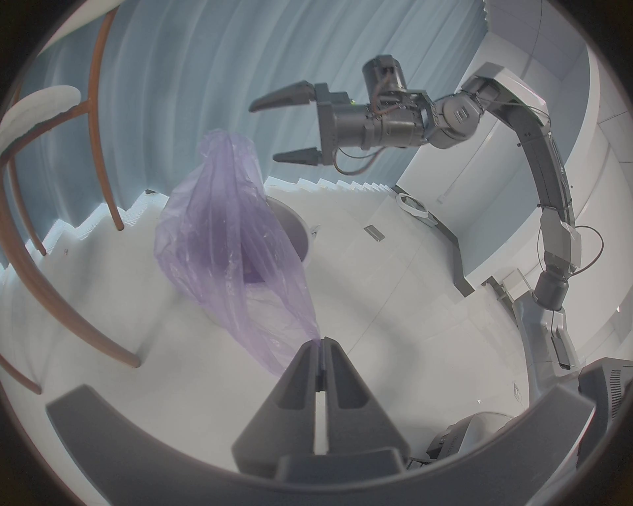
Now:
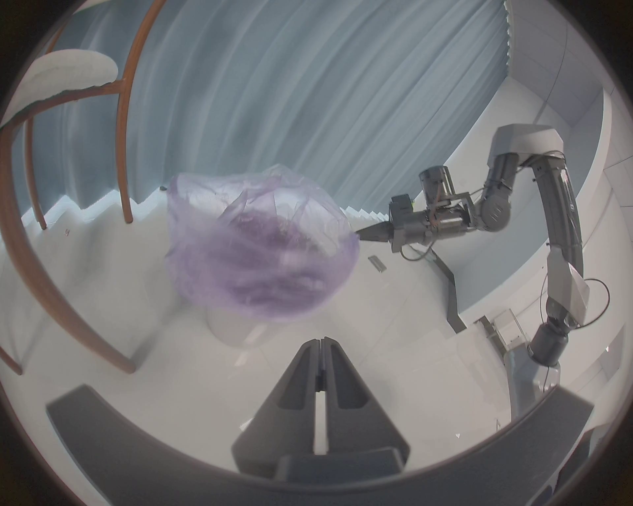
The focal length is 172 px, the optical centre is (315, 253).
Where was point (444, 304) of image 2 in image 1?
[450, 269]
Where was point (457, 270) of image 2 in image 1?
[460, 234]
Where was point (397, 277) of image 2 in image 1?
[397, 245]
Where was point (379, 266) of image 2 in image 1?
[377, 236]
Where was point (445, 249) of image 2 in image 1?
[445, 213]
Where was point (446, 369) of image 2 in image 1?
[457, 334]
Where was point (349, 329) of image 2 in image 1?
[350, 301]
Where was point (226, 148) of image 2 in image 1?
[201, 140]
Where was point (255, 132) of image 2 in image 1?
[227, 118]
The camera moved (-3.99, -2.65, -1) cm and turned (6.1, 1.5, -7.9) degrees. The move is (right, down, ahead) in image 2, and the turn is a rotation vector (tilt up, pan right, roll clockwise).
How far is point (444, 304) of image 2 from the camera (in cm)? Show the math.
In image 1: (450, 269)
Lens distortion: too large to triangulate
Depth by eye ≈ 115.3 cm
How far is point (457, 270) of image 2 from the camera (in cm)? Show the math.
In image 1: (460, 234)
Lens distortion: too large to triangulate
Depth by eye ≈ 175.9 cm
